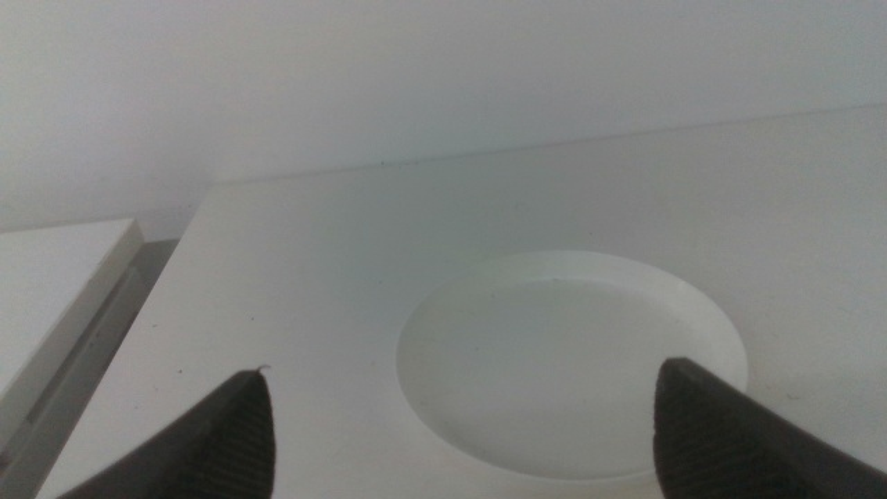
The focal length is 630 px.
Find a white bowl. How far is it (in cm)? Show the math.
Position in the image: (568, 362)
Opposite edges: (397, 365), (747, 365)
Span in pixels = 747 − 397 = 350 px
True span ≈ 17.9 cm
Depth = focal length × true span / span in pixels = 630 × 17.9 / 350 = 32.2 cm
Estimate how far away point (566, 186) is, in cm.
53.7
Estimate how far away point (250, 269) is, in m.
0.473
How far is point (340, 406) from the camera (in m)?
0.339
